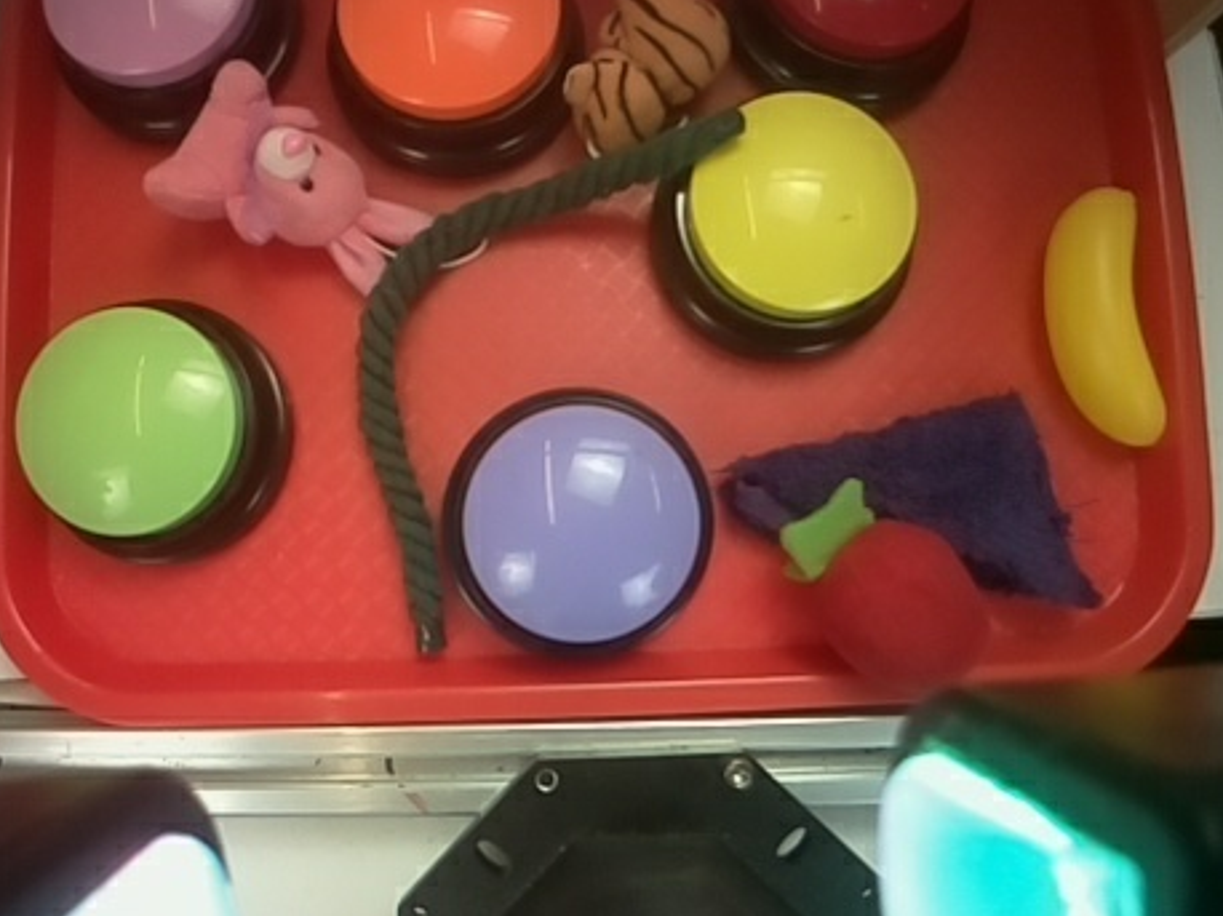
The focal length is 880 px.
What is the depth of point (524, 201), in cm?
28.9
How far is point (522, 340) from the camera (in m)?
0.303
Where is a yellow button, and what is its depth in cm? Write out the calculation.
Position in the image: (802, 209)
Edge pixels: (726, 146), (889, 276)
Size in the image = sqrt((889 - 726)**2 + (276 - 146)**2) = 208 px
Physical size ~ 6.5 cm
Distance = focal length * physical size / size in the image = 880 * 6.5 / 208 = 27.5 cm
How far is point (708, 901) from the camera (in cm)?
23.2
